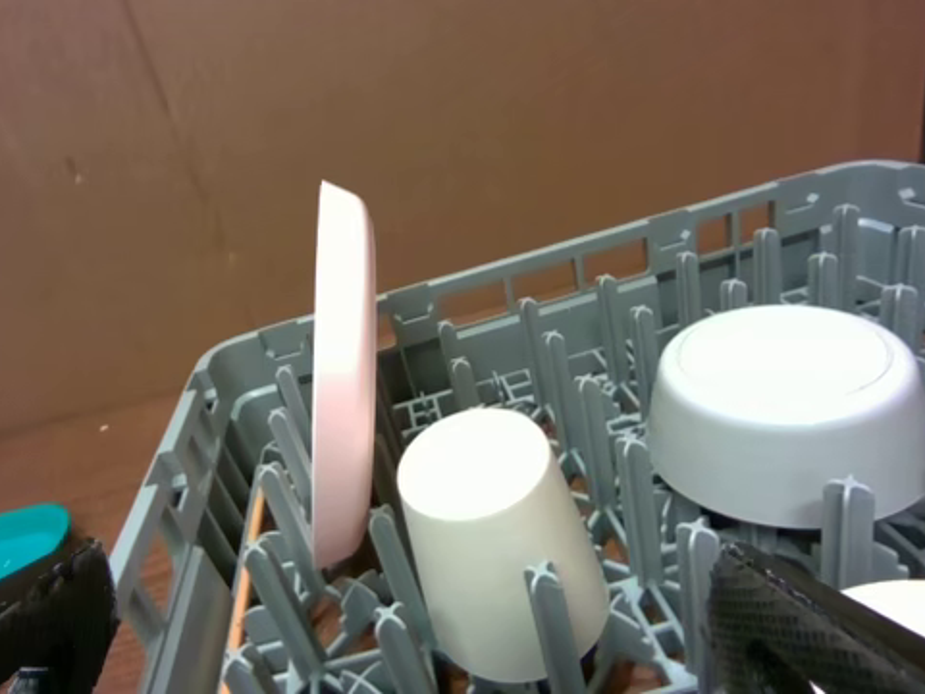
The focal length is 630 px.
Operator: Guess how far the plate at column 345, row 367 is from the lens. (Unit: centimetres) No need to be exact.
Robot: 23 cm
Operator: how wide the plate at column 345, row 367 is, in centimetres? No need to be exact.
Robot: 2 cm
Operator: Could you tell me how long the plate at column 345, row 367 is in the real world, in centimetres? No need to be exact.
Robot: 15 cm
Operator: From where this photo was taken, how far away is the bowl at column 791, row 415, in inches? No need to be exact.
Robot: 9 in
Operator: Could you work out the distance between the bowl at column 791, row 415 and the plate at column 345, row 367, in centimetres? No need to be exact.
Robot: 17 cm
